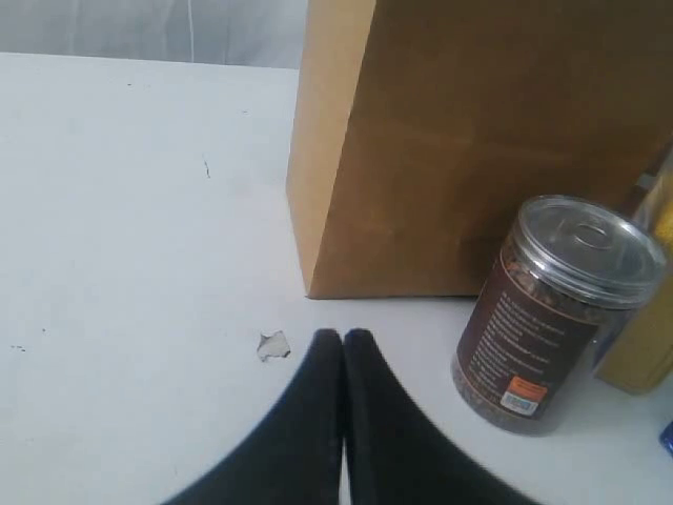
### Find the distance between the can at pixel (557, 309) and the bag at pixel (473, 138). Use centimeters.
Estimated: 10.3 cm.

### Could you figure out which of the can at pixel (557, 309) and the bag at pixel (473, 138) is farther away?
The more distant is the bag.

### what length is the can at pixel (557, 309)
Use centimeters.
About 13.7 cm, I think.

